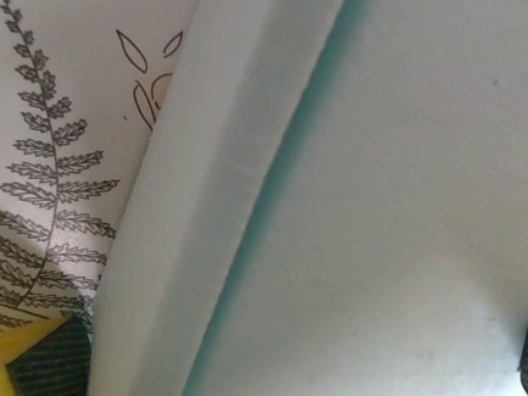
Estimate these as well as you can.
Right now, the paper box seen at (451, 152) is 4.7 cm from the gripper tips.
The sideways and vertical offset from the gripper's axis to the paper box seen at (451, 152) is 2.9 cm to the right and 3.3 cm up.
